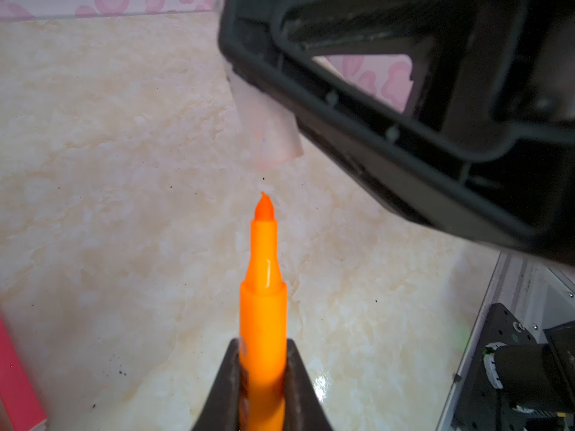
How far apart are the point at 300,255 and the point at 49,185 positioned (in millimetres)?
288

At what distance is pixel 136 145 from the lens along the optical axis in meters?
0.287

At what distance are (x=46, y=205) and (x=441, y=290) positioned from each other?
1.668 ft

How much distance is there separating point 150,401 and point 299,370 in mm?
195

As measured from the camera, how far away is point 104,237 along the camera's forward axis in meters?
0.226

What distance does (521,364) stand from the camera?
314 millimetres

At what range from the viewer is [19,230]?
199 millimetres

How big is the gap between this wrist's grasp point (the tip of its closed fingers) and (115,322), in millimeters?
183

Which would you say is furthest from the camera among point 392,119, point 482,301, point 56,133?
point 482,301

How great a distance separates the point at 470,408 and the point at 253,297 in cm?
36.4

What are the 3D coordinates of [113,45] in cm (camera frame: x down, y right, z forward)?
(-24.9, -27.1, 34.7)

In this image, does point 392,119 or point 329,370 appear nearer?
point 392,119

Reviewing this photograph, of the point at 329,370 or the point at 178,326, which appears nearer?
the point at 178,326

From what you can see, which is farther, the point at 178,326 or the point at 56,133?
the point at 56,133

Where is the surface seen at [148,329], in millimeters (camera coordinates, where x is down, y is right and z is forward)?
(98, -129, 209)

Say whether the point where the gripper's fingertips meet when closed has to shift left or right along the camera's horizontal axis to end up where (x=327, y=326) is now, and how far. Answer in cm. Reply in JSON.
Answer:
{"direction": "right", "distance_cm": 5.6}

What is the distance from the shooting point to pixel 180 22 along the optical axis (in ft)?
1.434

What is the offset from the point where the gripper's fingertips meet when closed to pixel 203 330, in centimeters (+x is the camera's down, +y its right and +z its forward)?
(5.4, -7.2, 13.5)

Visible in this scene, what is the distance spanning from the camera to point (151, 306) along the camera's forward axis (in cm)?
21.8

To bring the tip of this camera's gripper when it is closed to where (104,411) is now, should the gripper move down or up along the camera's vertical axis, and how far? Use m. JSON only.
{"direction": "down", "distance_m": 0.094}

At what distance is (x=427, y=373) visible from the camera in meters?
0.310

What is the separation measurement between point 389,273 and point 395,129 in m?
0.339

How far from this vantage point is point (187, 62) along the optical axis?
0.393 m

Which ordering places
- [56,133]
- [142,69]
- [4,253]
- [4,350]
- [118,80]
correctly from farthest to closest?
[142,69]
[118,80]
[56,133]
[4,253]
[4,350]

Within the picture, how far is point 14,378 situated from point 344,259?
33.5 cm

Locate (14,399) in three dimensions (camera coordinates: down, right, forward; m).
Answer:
(0.123, -0.194, 0.150)

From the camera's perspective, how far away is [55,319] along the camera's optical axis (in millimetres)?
184
